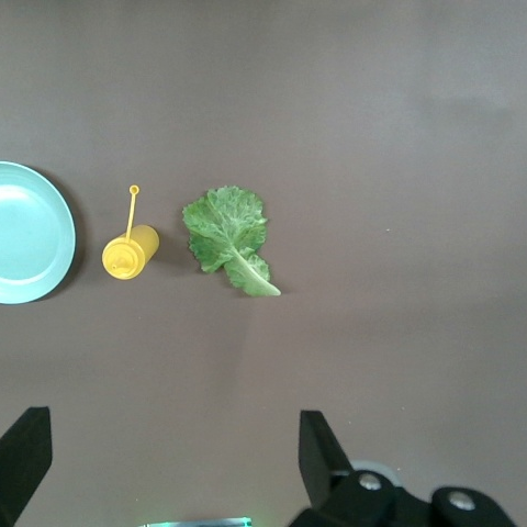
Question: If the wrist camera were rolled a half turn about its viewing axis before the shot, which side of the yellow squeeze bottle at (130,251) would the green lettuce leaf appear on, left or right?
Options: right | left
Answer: left

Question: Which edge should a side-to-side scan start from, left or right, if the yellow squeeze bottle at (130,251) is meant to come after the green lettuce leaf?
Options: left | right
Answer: right

